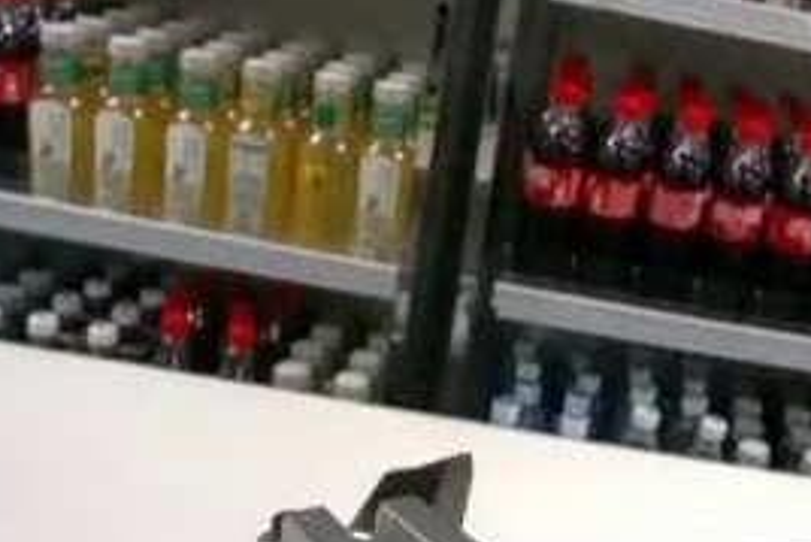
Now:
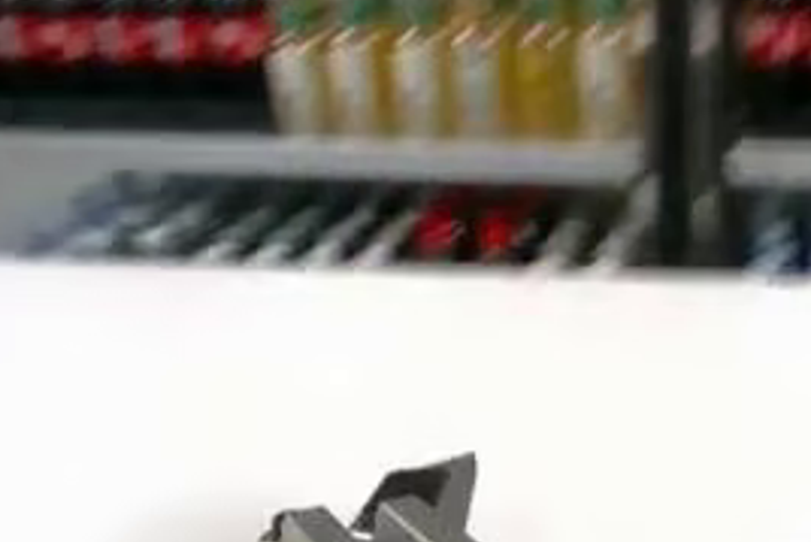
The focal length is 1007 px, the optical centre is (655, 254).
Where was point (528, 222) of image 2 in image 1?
[279, 322]
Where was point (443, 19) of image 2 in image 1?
[227, 104]
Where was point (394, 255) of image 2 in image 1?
[129, 337]
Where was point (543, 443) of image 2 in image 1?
out of view
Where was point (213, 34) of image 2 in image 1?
out of view
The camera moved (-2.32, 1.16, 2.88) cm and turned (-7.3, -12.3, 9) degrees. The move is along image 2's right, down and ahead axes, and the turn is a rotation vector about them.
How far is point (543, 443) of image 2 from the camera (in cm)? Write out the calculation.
In image 1: out of view, so can't triangulate
Depth: about 47.0 cm
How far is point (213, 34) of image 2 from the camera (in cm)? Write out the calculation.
In image 1: out of view, so can't triangulate
Depth: about 116.4 cm
